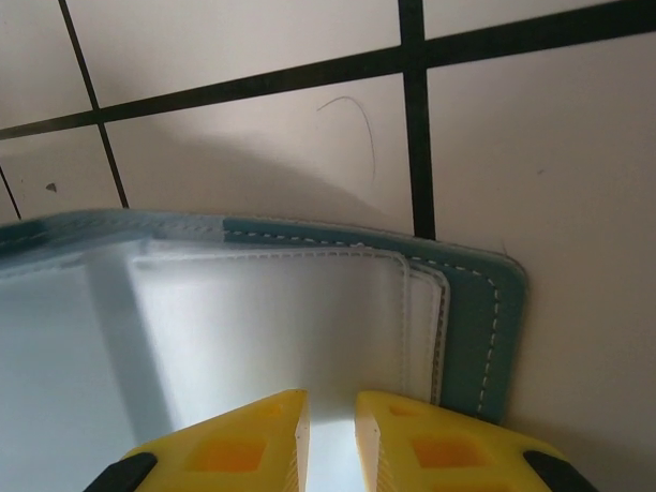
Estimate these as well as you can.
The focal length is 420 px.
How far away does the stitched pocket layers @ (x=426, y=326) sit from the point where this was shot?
About 77 mm.

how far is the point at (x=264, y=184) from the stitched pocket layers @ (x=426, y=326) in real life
It comes to 45 mm.

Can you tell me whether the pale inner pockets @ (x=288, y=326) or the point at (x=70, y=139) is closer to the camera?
Closer: the pale inner pockets @ (x=288, y=326)

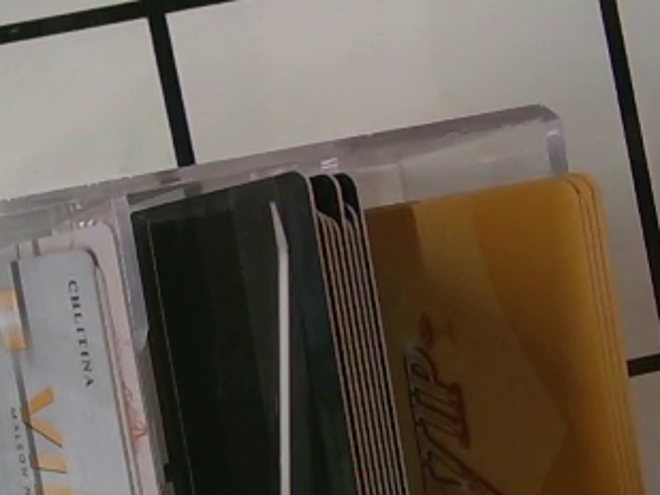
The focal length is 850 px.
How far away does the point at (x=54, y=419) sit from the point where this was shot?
About 143 mm.

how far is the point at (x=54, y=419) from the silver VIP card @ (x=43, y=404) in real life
It comes to 4 mm.

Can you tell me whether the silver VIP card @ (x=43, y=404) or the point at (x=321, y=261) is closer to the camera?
Closer: the point at (x=321, y=261)

